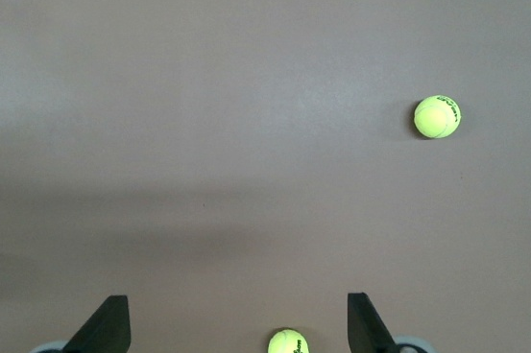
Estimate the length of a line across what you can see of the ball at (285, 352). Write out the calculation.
Actual size ≈ 6.6 cm
Edges: (268, 352), (308, 352)
Size in pixels = 308 - 268 = 40 px
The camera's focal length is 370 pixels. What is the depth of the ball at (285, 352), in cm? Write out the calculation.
Depth = focal length · actual size / size in pixels = 370 · 6.6 / 40 = 61.0 cm
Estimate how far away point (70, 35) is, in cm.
61.1
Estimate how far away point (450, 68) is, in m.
0.61
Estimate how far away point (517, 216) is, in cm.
62.9
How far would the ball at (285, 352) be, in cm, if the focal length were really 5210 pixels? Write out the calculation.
Depth = focal length · actual size / size in pixels = 5210 · 6.6 / 40 = 859.6 cm
